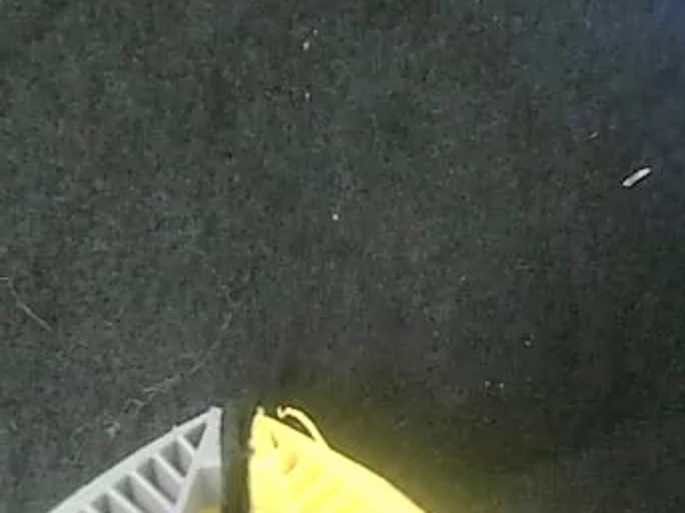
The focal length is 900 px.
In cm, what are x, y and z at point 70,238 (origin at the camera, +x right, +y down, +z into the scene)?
(-2.6, -0.2, 8.8)

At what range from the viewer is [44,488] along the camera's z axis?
88mm

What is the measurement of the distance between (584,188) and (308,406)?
34 mm

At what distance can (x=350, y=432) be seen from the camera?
0.285ft

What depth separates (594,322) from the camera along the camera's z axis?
87mm

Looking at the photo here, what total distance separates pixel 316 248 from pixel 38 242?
0.027 metres

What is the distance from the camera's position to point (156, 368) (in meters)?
0.087

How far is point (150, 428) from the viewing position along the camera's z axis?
0.286ft

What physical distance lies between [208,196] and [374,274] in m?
0.018

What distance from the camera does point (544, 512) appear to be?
8.7 cm

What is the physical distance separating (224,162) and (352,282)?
0.055 feet

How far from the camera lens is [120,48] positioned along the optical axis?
8.8 centimetres

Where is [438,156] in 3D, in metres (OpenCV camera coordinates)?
(0.009, -0.010, 0.088)

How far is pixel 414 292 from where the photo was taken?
0.087 m

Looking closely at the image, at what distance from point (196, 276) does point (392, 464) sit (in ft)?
0.087

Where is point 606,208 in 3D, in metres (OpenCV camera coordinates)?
(0.026, -0.005, 0.088)

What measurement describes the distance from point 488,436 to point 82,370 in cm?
4.0

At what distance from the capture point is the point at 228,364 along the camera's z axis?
87mm
